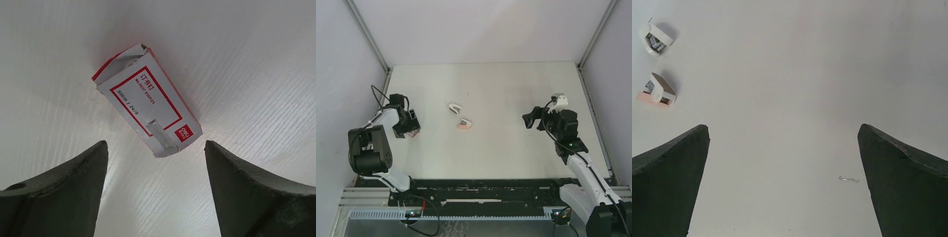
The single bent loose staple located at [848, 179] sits 159 millimeters from the gripper's fingertips.
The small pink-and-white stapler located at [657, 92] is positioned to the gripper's left.
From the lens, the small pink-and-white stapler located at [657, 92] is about 384 millimeters away.
